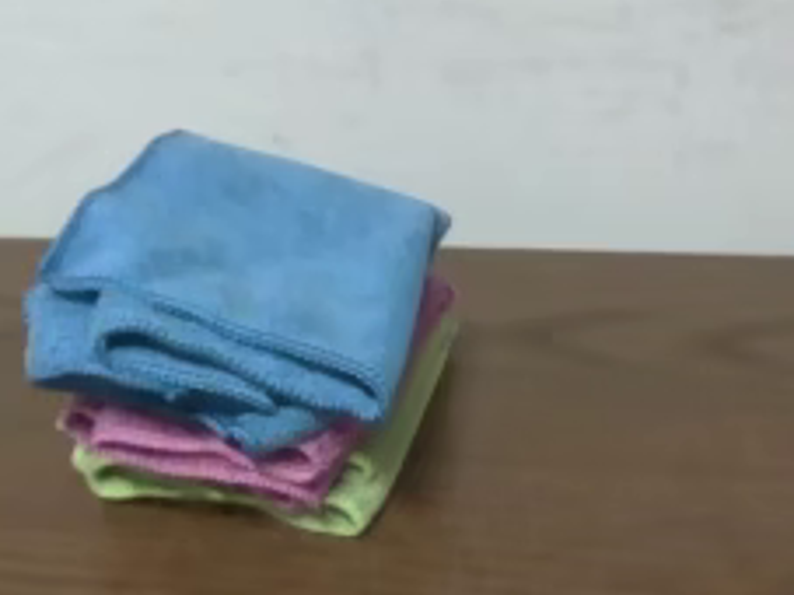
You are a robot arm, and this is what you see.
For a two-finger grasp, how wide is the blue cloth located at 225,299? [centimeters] ~12.8 centimeters.
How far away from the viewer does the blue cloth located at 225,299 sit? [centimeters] ~37.7 centimeters.
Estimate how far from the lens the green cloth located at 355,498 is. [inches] ~15.8 inches.
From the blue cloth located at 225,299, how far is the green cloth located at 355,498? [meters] ~0.084 meters.
